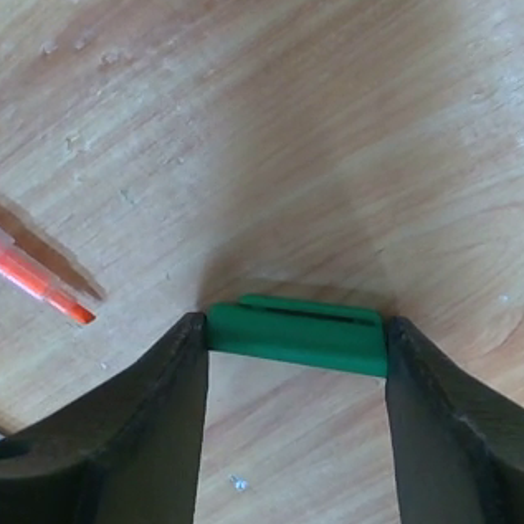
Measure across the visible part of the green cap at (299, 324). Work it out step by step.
True span ≈ 1.4 cm
Edge pixels: (294, 363), (303, 300)
Span in pixels = √((303 − 294)² + (363 − 300)²) = 64 px
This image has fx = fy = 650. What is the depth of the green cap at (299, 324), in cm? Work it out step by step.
Distance = focal length × true span / span in pixels = 650 × 1.4 / 64 = 14.2 cm
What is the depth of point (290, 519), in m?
0.18
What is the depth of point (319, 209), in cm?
13.8
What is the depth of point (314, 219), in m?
0.14
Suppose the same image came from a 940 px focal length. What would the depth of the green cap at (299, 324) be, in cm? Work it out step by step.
Distance = focal length × true span / span in pixels = 940 × 1.4 / 64 = 20.6 cm
